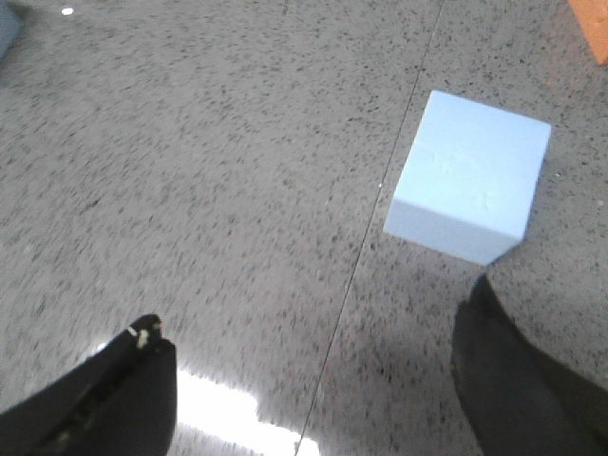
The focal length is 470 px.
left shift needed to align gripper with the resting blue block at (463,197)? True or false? False
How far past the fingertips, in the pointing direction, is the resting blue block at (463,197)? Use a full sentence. The approach depth from the fingertips to the resting blue block at (463,197) is about 10.9 cm.
